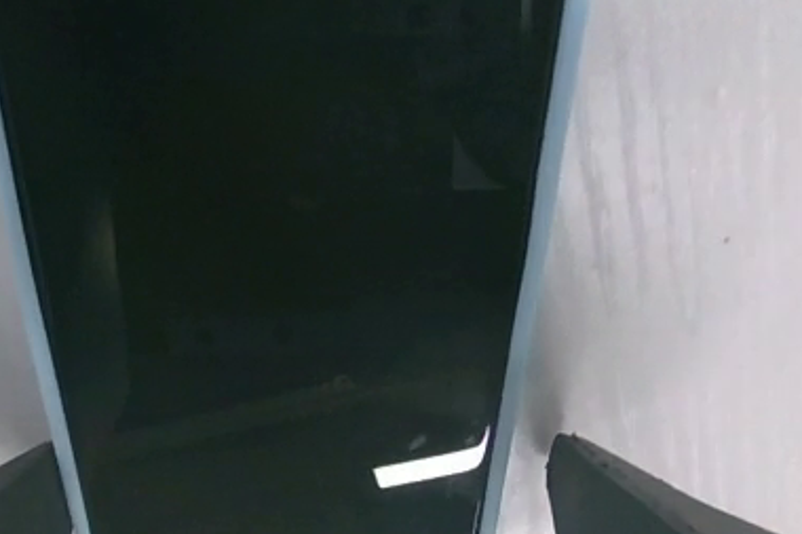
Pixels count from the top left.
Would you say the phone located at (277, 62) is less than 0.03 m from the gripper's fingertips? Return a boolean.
false
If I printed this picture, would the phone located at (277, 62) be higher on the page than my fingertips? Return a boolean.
true
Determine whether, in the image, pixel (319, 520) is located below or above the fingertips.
below
